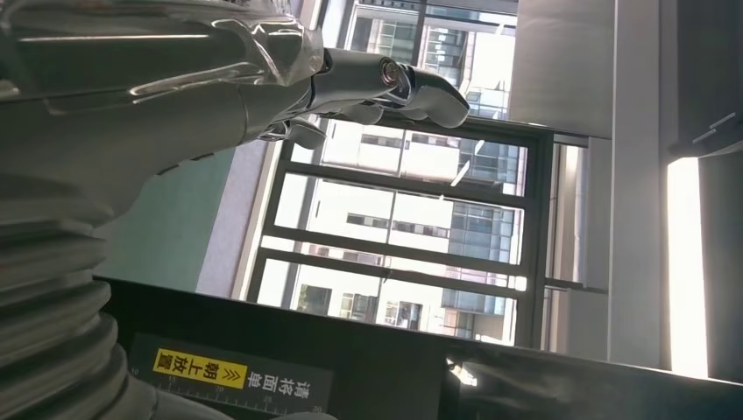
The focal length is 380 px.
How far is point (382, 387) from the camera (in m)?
0.36
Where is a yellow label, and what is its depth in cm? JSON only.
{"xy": [176, 363], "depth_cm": 37.3}
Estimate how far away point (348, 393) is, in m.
0.36
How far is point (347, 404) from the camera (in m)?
0.36
